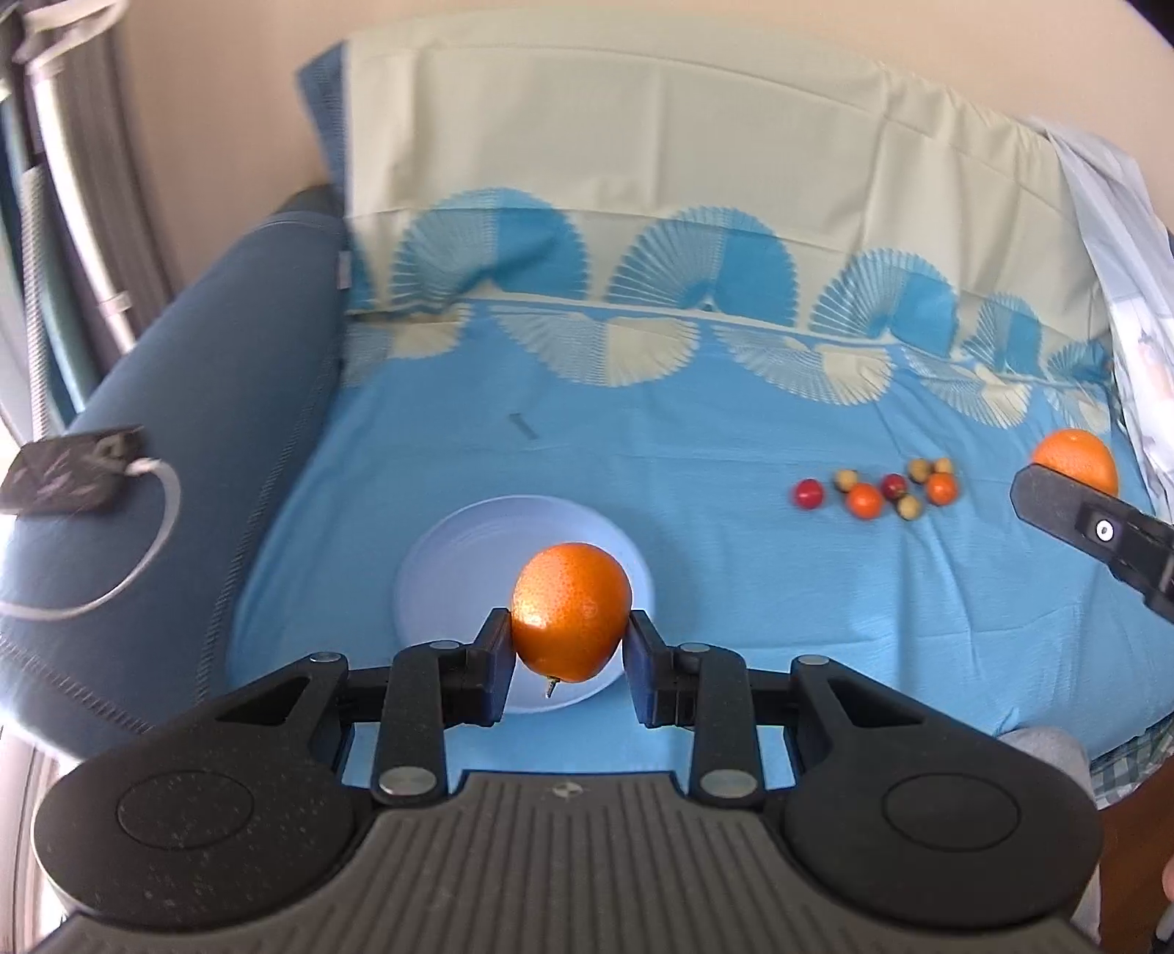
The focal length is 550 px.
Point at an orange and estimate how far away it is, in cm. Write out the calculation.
Position in the image: (572, 594)
Edges: (550, 678), (587, 544)
Apparent span = √((587 - 550)² + (678 - 544)²) = 139 px
True span ≈ 3.6 cm
Depth = focal length × true span / apparent span = 550 × 3.6 / 139 = 14.2 cm
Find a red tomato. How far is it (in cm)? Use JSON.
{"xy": [808, 492], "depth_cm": 49.8}
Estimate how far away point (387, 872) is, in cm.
4.4
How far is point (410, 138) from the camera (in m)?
0.540
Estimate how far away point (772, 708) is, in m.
0.093
